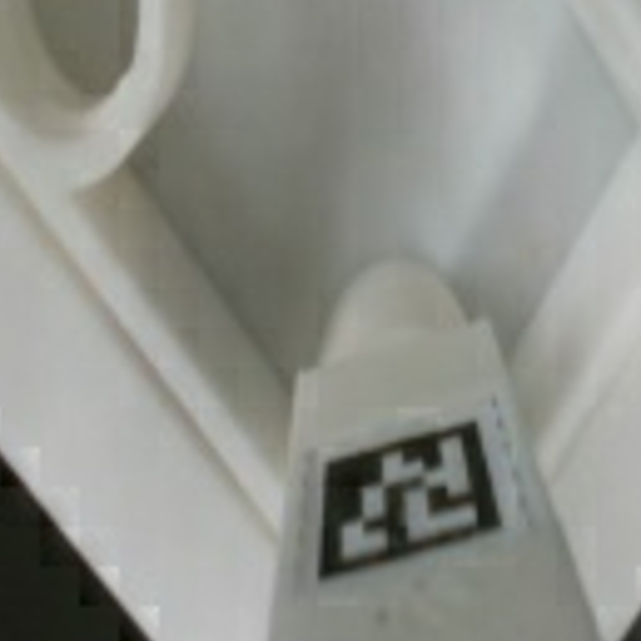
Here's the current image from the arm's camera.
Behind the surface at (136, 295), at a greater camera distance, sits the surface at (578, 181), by 20 mm.
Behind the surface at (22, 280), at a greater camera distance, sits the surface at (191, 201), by 25 mm.
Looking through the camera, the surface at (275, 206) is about 147 mm away.
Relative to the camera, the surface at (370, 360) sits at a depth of 122 mm.
